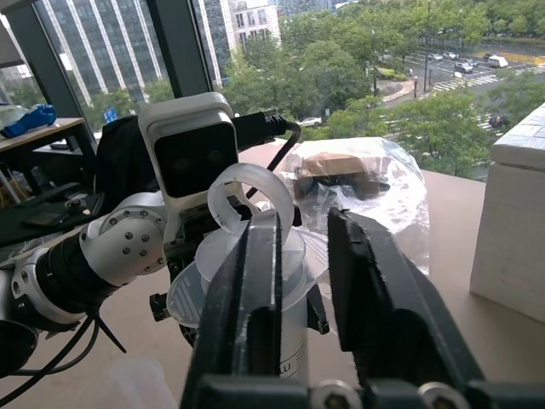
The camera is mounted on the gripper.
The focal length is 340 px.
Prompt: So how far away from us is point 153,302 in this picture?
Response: 0.177 m.

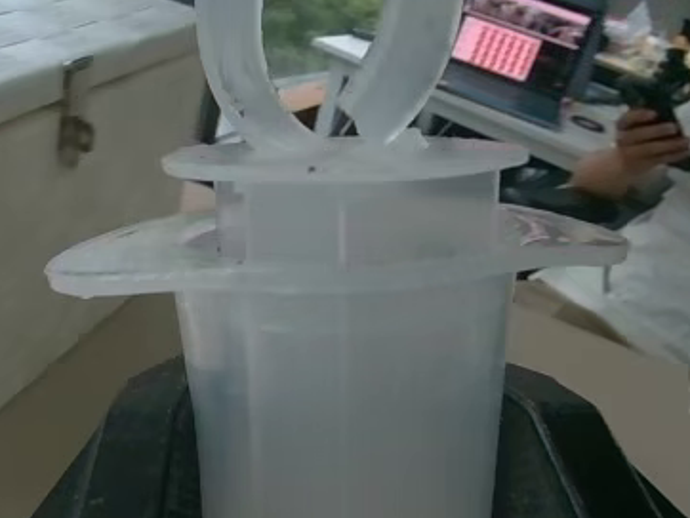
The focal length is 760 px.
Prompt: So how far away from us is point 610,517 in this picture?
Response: 0.064 m.

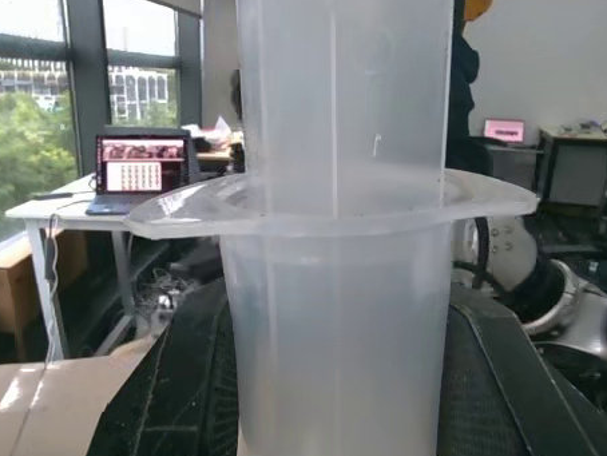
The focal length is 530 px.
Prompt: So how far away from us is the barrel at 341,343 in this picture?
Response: 0.074 m.

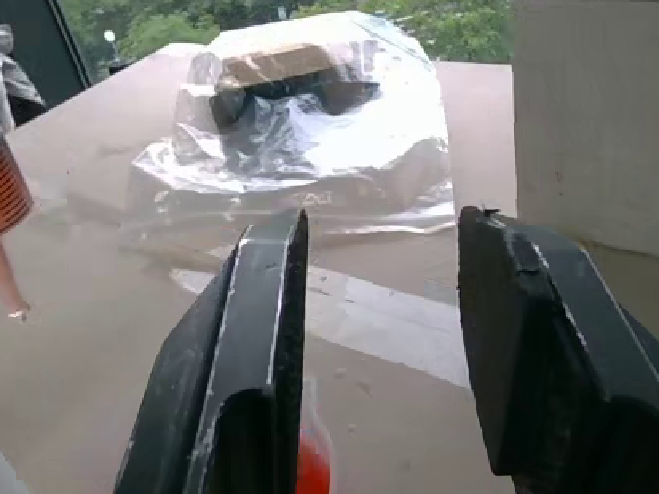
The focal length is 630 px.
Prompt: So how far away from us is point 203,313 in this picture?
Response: 0.074 m.

